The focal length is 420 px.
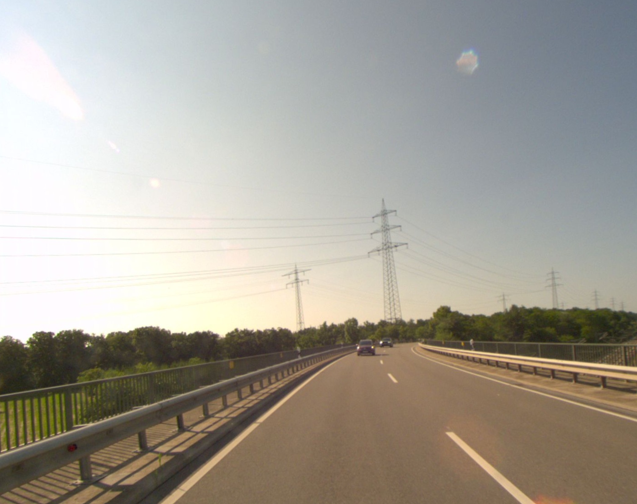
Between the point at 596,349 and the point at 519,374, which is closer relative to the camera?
the point at 596,349

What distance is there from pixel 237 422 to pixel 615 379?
8.35 meters

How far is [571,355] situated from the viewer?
12822mm

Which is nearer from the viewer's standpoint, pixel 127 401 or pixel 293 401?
pixel 127 401

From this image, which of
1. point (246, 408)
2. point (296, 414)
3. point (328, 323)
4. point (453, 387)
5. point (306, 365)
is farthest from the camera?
point (328, 323)

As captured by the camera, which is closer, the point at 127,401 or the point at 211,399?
the point at 127,401

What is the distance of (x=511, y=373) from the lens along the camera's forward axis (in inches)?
595

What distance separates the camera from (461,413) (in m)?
8.38

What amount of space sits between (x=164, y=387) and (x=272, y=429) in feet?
8.71

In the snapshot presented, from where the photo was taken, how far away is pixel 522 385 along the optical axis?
1237cm

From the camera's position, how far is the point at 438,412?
8.53 meters

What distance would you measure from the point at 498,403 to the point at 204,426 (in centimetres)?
676

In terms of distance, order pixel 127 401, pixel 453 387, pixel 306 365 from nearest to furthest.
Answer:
pixel 127 401 < pixel 453 387 < pixel 306 365

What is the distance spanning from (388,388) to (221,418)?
628 centimetres

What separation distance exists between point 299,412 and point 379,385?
5.28 metres

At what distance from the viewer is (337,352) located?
41.6 m

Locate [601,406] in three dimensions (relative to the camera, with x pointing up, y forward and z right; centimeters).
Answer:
(-325, 829, 615)

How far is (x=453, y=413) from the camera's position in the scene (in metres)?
8.31

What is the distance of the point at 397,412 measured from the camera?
8709 millimetres

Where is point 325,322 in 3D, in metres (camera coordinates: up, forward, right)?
(-11.04, 65.44, 1.14)

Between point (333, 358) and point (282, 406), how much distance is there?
23390 millimetres

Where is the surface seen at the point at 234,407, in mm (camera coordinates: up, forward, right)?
(-3880, 10109, -2135)

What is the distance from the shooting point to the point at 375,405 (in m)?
9.73
